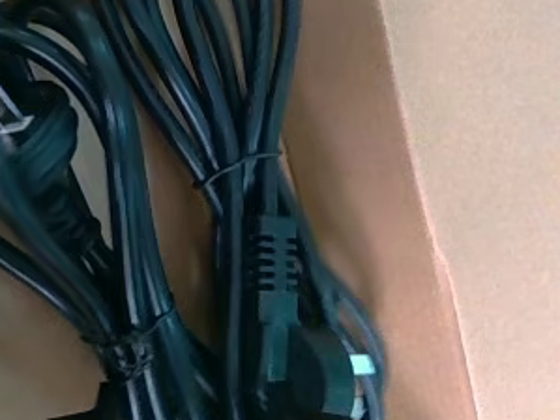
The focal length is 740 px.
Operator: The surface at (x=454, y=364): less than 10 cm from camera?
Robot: no
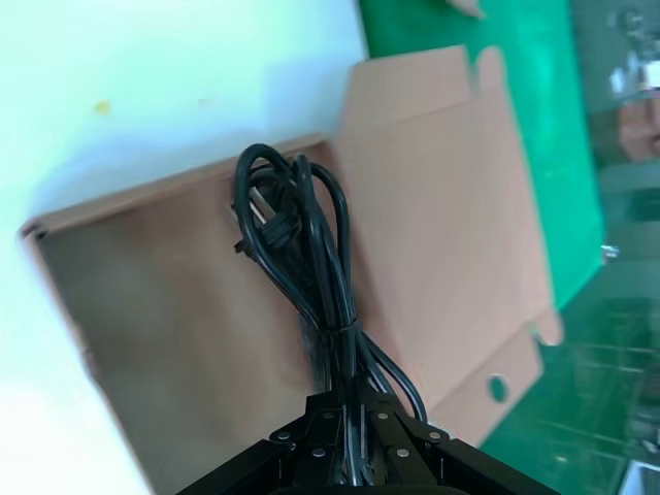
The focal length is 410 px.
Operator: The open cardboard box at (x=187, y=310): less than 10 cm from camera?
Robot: no
